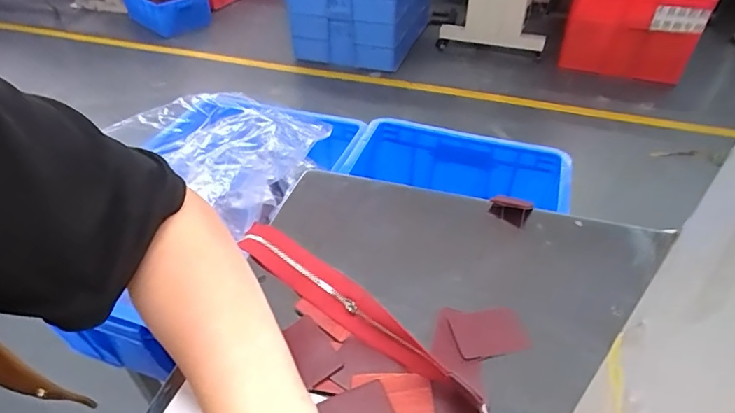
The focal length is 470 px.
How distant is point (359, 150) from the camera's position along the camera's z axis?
92.9 cm

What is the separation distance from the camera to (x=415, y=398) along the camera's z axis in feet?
0.99

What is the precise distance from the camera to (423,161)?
0.95 metres

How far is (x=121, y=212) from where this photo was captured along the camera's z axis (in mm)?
251

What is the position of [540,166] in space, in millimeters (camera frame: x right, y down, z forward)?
(322, -73, 879)

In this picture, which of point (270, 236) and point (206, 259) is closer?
point (206, 259)

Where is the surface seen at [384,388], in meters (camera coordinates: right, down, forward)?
(0.011, 0.117, 0.306)

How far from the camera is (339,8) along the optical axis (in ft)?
8.09

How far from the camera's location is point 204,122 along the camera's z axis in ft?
2.40

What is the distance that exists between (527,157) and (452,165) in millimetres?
141

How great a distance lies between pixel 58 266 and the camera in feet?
0.77

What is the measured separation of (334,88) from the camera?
244.7 cm

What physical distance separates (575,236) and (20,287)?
0.40m

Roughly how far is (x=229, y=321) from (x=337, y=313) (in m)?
0.10

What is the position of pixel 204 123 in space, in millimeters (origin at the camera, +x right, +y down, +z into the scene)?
(-252, -129, 734)

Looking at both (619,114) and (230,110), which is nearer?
(230,110)

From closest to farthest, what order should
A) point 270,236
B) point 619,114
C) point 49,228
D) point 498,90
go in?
point 49,228
point 270,236
point 619,114
point 498,90

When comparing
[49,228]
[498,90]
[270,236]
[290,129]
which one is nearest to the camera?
[49,228]

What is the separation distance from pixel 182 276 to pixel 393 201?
236 millimetres

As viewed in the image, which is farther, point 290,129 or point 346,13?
point 346,13

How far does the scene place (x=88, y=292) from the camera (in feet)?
0.85

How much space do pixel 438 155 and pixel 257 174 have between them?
379mm

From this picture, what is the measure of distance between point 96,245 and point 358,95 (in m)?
2.29
